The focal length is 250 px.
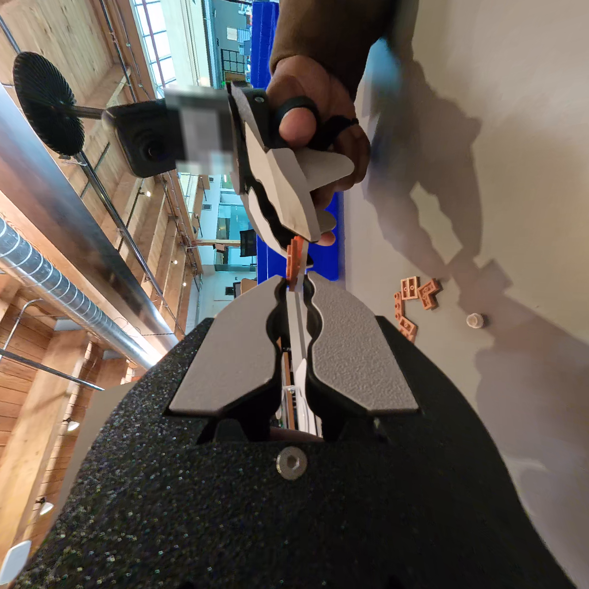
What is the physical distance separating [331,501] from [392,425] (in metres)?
0.02

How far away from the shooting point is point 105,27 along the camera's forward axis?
13.221ft

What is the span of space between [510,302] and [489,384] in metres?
0.04

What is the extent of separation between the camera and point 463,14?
14.0cm

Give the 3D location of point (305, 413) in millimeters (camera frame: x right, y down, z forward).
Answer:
(23, 247, 513)

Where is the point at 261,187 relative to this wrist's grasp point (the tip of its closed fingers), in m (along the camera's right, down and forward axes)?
(-0.024, -0.070, 0.039)

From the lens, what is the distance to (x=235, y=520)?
1.67 inches

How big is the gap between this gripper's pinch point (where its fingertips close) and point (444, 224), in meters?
0.10

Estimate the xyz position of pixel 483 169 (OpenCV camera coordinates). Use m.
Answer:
(0.098, -0.065, 0.129)

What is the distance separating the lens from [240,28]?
4827mm

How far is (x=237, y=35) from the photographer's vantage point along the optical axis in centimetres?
491.7

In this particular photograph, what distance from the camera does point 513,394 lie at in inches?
4.52

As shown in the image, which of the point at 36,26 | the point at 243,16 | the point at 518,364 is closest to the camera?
the point at 518,364

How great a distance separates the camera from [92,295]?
3.17 m

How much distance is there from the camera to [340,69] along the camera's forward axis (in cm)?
20.6

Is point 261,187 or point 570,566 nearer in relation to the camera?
point 570,566

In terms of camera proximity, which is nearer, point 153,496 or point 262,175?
point 153,496

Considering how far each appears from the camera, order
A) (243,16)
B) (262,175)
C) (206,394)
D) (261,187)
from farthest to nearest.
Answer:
(243,16) > (261,187) > (262,175) > (206,394)

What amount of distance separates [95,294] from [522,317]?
13.346ft

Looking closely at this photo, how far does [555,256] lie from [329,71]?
0.21 metres

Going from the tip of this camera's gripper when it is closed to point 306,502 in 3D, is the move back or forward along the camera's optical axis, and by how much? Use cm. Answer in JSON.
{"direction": "back", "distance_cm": 10.0}

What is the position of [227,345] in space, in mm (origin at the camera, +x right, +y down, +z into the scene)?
(-23, 17, 83)

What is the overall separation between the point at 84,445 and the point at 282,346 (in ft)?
4.90

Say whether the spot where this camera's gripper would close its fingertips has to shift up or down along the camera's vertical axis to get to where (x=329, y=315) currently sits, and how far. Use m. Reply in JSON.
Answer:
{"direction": "down", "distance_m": 0.017}

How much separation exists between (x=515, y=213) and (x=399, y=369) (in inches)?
3.96

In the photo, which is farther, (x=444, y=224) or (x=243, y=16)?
(x=243, y=16)

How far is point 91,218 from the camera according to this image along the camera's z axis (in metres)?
2.34
